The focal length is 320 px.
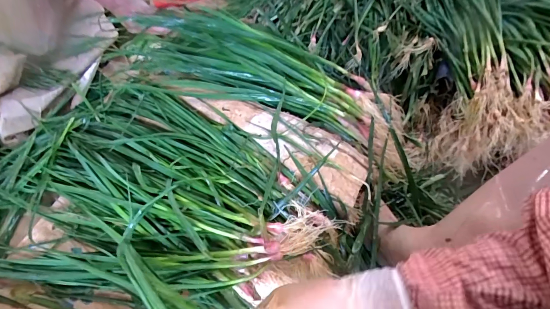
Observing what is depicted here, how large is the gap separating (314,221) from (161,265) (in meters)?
0.254

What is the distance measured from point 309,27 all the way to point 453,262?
2.050 ft

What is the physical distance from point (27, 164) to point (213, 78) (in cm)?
43.7

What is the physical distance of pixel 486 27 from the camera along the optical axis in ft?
2.257

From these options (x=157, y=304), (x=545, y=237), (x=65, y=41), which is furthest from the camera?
(x=65, y=41)

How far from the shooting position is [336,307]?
31.8 cm

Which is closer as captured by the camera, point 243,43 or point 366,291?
point 366,291

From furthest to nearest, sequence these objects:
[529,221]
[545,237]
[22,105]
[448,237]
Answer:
1. [22,105]
2. [448,237]
3. [529,221]
4. [545,237]

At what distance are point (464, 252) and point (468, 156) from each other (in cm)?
41.2

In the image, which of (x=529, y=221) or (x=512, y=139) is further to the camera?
(x=512, y=139)

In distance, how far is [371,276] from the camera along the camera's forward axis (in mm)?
327

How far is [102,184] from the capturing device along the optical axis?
586 millimetres

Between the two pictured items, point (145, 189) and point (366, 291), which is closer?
point (366, 291)

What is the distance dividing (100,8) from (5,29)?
314 millimetres

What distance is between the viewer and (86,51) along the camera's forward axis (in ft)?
2.781

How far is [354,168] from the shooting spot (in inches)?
21.86

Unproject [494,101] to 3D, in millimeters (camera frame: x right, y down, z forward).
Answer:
(428, -104, 623)

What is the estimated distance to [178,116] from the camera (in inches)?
23.97

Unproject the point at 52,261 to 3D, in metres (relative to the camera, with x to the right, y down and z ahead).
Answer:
(-0.382, 0.184, 0.541)

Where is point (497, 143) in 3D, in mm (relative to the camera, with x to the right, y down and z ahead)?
(424, -21, 610)

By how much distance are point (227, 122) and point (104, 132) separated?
0.324 m

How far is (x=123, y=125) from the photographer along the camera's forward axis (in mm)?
692

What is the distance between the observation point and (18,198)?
61.9 centimetres
